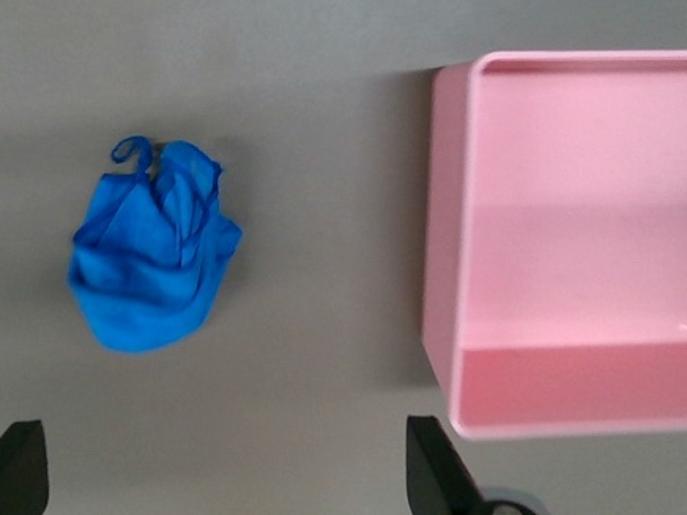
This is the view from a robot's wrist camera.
Which side edge of the image is the cloth located at column 156, row 243 close to, left or right?
Left
Should a person facing the camera turn right to look at the cloth located at column 156, row 243?
Yes
